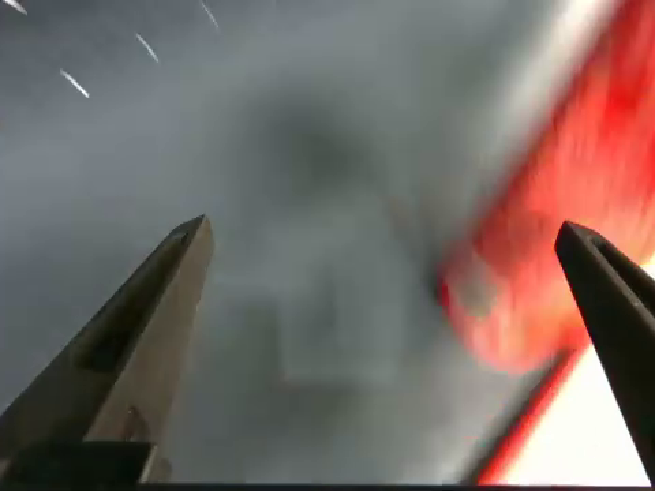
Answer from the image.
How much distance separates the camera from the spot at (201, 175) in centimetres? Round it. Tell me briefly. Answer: From the lens, the spot at (201, 175) is about 26 cm away.
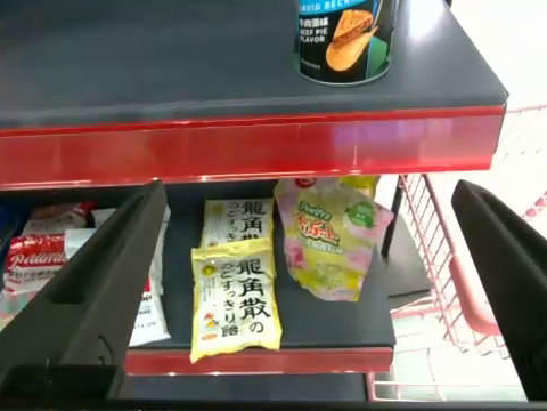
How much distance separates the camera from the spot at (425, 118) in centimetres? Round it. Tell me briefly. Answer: From the lens, the spot at (425, 118) is about 23 cm away.
